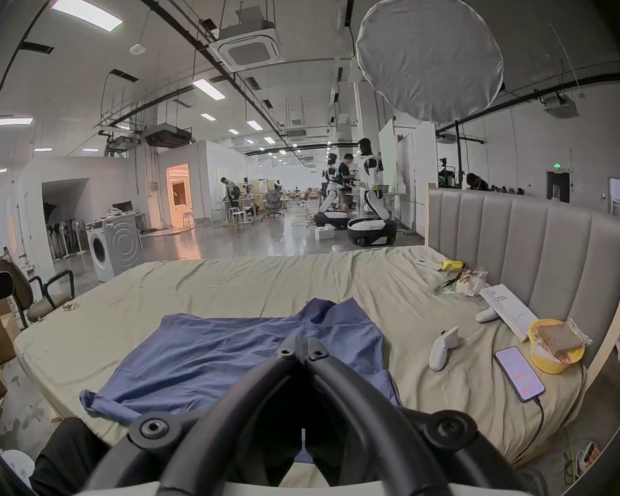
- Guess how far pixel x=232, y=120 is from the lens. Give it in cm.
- 669 centimeters
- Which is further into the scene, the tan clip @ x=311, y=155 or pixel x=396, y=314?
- no tan clip in view
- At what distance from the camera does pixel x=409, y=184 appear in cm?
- 353 centimeters
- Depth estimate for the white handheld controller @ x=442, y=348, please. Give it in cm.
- 39 centimeters
